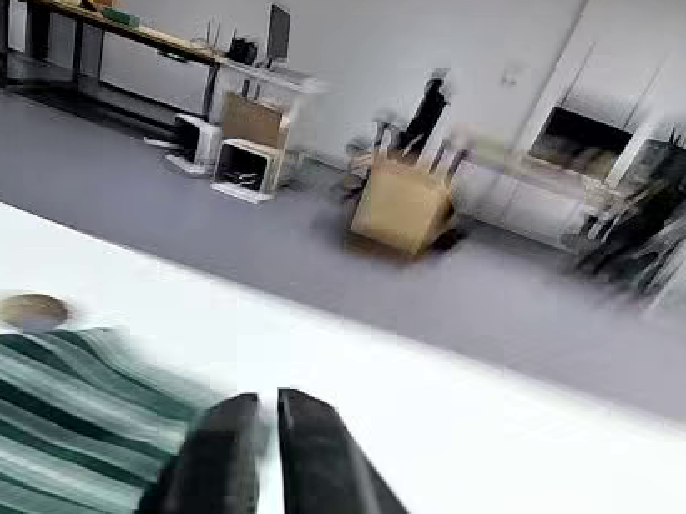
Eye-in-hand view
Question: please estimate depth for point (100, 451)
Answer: about 20.8 centimetres

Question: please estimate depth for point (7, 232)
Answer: about 35.6 centimetres

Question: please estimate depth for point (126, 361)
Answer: about 26.3 centimetres

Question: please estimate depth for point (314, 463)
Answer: about 6.7 centimetres

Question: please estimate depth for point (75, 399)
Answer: about 22.8 centimetres

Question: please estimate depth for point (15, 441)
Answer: about 19.8 centimetres

